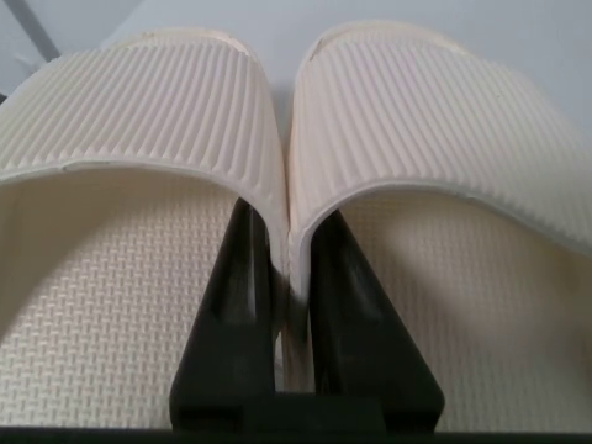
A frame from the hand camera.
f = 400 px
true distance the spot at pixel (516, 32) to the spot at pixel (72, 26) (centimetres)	83
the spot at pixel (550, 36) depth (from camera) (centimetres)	28
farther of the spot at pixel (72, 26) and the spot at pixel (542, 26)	spot at pixel (72, 26)
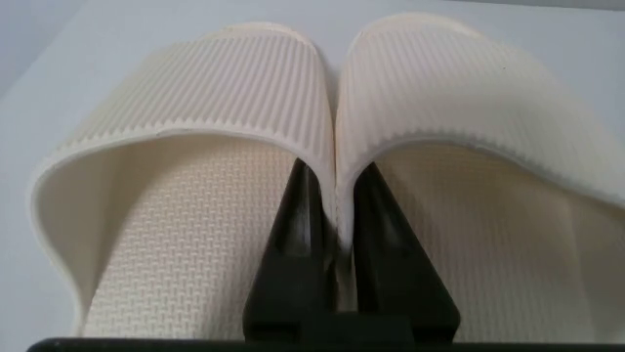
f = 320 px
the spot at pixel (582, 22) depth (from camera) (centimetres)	22
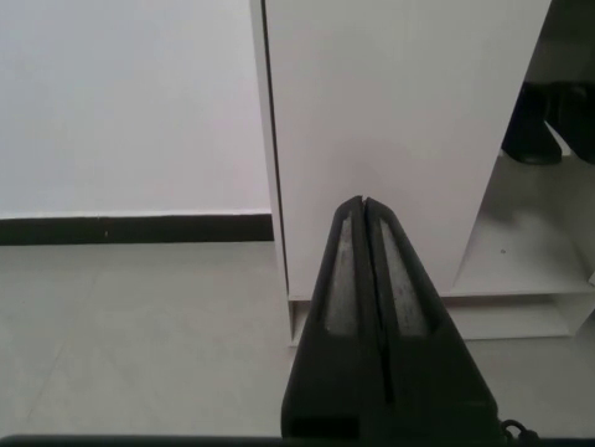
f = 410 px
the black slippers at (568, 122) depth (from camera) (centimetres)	59
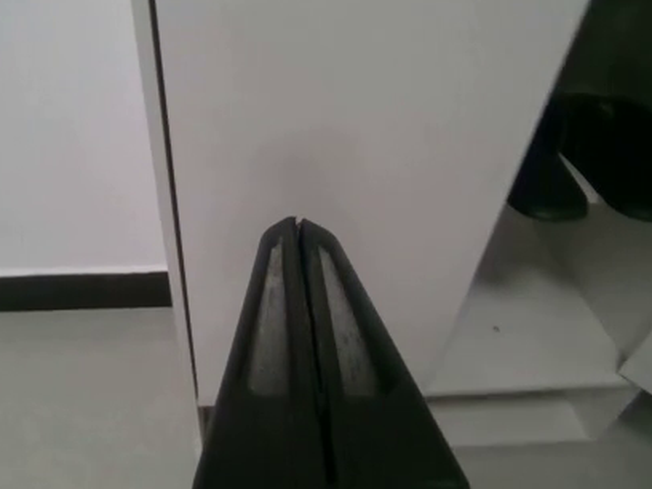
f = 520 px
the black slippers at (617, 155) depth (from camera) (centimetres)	60
